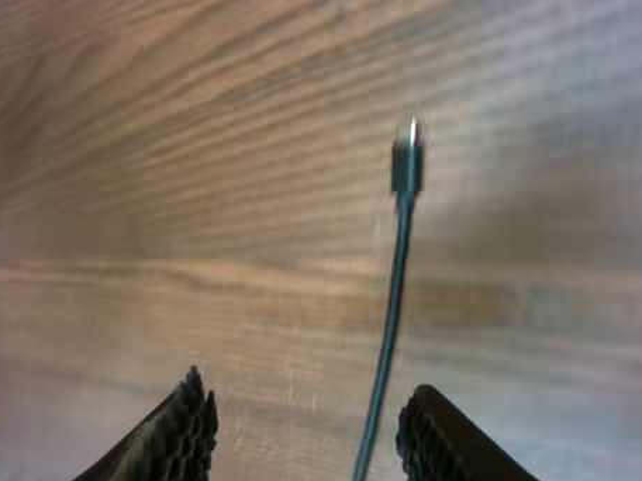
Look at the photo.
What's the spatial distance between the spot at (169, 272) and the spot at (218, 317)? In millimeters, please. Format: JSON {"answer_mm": 37}
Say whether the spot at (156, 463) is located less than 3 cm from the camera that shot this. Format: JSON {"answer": false}
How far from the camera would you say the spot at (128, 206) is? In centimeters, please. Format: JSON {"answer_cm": 24.9}
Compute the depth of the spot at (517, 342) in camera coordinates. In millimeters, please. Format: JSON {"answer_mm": 171}
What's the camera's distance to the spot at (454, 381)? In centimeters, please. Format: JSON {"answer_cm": 18.4}
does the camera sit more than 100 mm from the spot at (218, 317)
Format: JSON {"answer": true}
